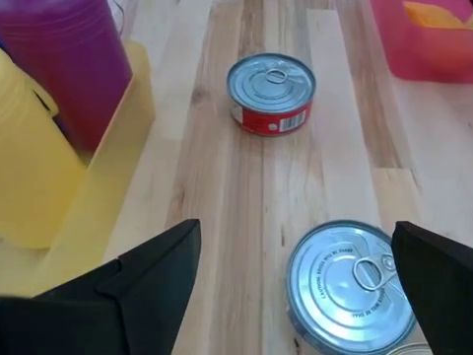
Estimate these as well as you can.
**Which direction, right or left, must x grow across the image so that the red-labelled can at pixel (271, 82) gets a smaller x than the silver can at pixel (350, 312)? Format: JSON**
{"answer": "right"}

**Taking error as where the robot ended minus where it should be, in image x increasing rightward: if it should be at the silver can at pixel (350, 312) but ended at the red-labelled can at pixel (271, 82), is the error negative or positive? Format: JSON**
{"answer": "negative"}

